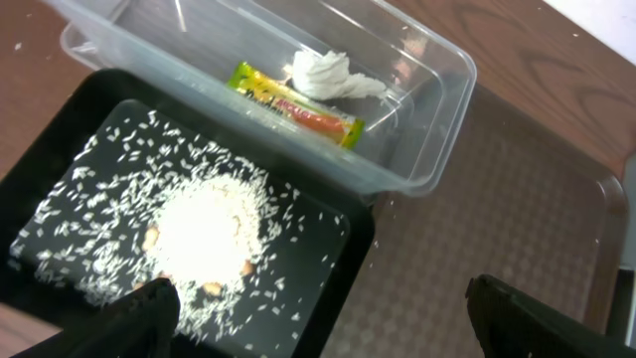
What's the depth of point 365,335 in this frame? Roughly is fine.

31 centimeters

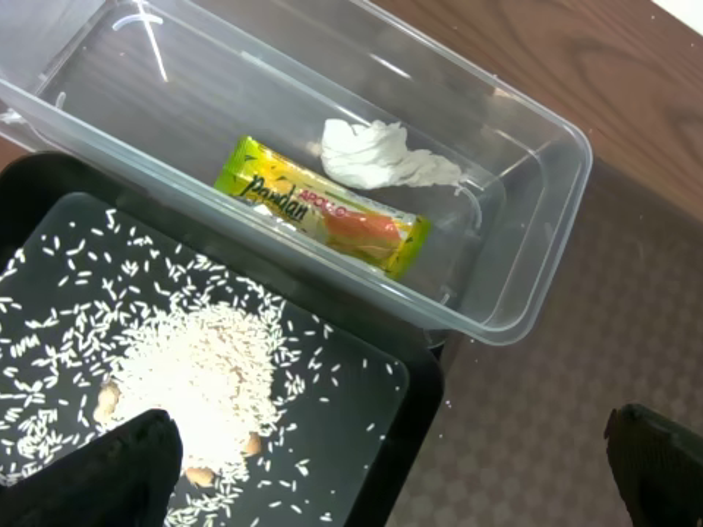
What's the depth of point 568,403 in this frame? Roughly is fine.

33 centimeters

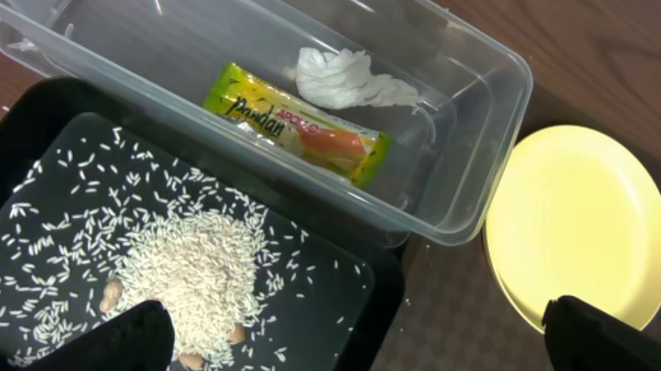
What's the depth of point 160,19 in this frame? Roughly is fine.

32 centimeters

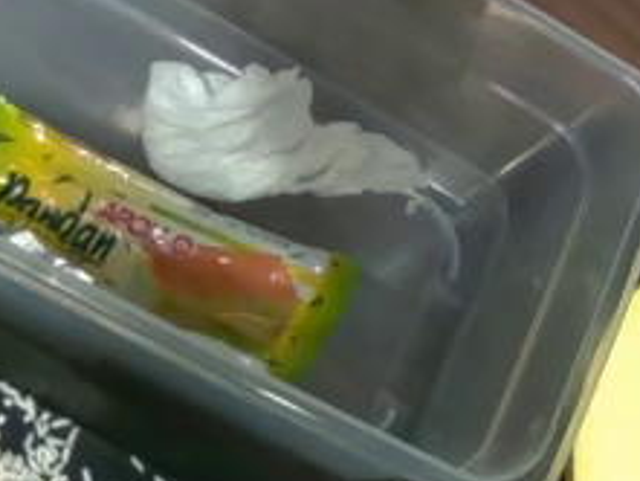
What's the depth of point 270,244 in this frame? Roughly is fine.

31 centimeters

